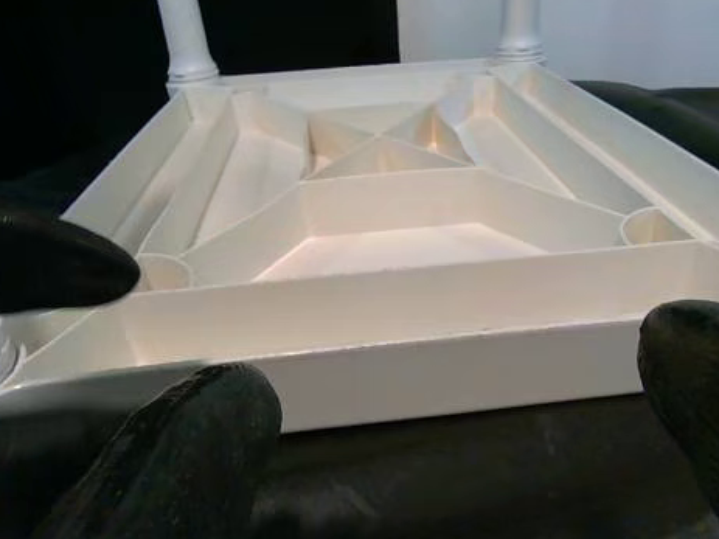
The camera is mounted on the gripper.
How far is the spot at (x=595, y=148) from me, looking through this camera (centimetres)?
42.1 centimetres
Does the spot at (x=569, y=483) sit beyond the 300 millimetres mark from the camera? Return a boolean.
false
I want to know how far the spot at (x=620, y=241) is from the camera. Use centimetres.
26.8 centimetres
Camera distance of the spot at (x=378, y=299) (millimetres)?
243 millimetres
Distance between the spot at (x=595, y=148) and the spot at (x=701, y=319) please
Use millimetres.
364 millimetres
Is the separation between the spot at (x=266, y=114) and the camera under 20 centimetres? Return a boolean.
false
